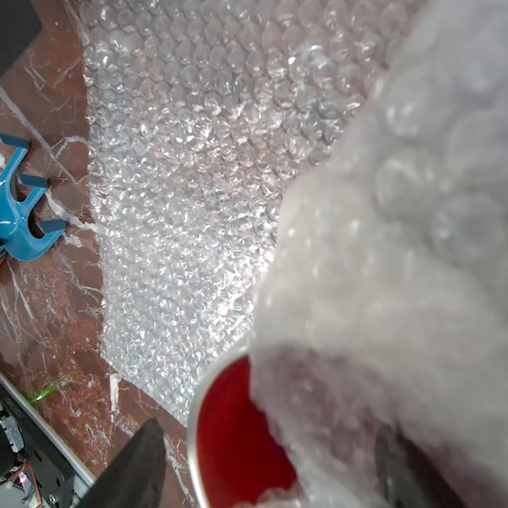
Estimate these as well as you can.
Are the gripper and the bubble wrap located at (244, 29) aligned to within 4 cm? Return JSON. -> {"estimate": false}
Suppose you drive the end effector forward by 5 cm. Would you still come up short of the bubble wrap located at (244, 29)? Return JSON. -> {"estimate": true}
